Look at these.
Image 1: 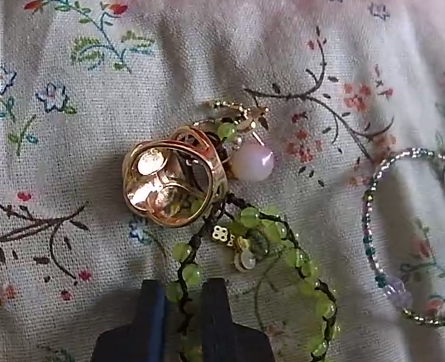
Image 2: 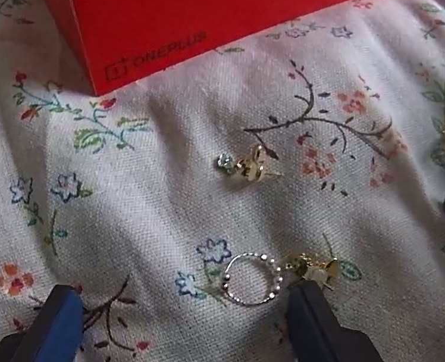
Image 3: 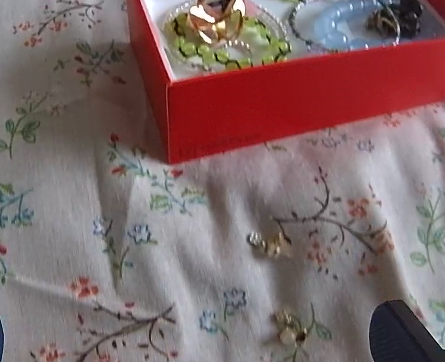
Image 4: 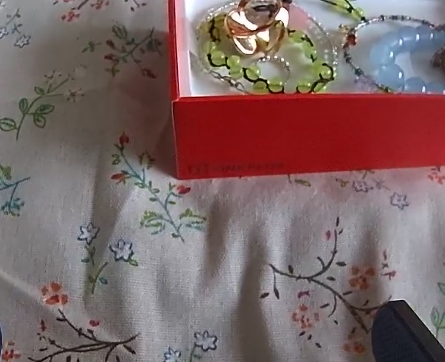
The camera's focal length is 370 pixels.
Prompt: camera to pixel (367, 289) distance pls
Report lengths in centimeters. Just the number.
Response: 16.9

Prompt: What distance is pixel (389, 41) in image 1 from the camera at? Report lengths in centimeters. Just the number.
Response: 15.0

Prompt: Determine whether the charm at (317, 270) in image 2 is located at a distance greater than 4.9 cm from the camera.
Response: yep

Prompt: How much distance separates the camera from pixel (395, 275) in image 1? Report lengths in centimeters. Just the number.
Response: 13.0

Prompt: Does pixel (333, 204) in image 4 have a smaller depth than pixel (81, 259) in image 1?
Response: nope

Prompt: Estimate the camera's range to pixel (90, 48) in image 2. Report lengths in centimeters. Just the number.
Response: 13.4

